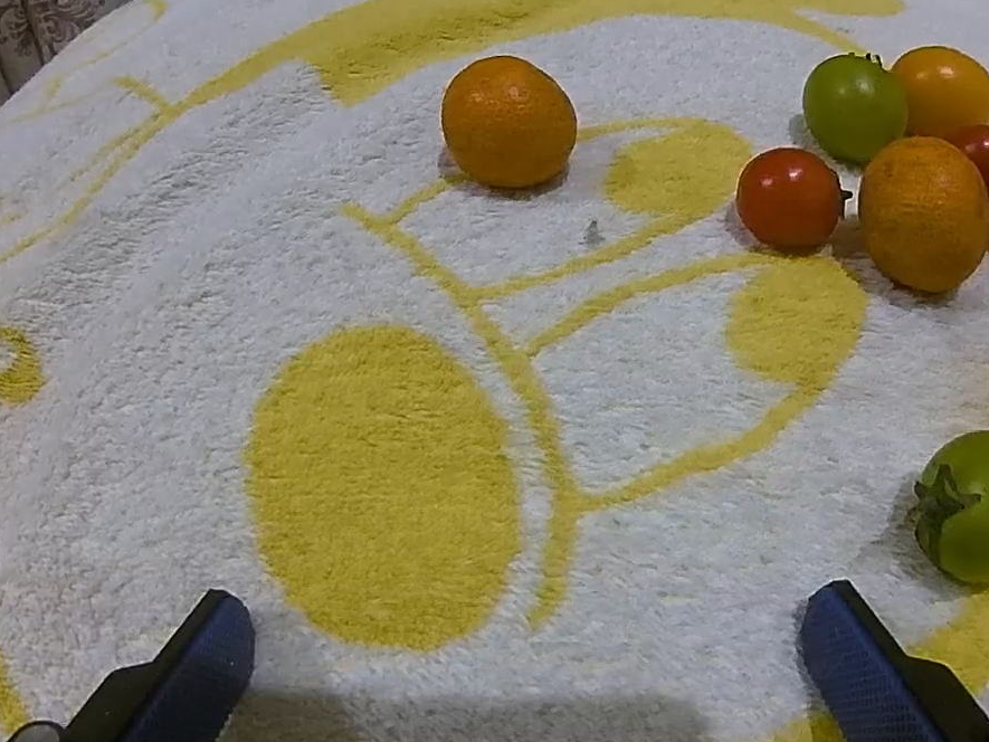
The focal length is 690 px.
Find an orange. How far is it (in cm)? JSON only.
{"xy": [506, 112], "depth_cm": 16.6}
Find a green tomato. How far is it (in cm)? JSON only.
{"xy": [983, 511], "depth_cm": 9.7}
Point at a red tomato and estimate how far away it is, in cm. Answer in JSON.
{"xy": [791, 198], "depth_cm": 15.4}
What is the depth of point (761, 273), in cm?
16.0
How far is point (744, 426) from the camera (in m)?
0.134
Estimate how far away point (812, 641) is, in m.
0.103
